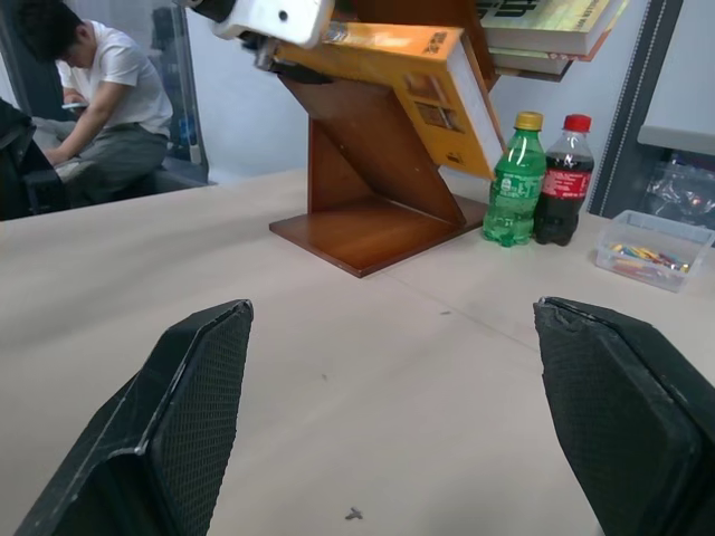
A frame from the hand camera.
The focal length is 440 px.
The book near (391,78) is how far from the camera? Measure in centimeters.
~37.6cm.
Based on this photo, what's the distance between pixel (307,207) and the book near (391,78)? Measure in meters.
~0.273m.
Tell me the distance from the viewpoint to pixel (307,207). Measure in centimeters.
~62.0cm.
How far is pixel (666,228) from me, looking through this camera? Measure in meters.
~0.533m.
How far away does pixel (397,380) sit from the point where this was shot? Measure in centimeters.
~33.5cm.
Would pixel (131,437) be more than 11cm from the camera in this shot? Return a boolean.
False
